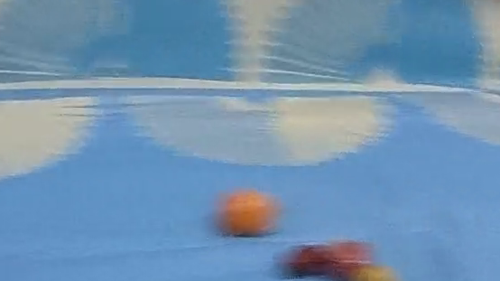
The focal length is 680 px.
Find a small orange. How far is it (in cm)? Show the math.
Position in the image: (248, 212)
Opposite edges: (217, 213), (277, 213)
Span in pixels = 277 - 217 = 60 px
Physical span: about 4.5 cm
Depth = focal length * physical span / span in pixels = 680 * 4.5 / 60 = 51.0 cm
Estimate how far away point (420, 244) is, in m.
0.493
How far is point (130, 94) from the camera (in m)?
0.706
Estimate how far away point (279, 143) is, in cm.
63.7
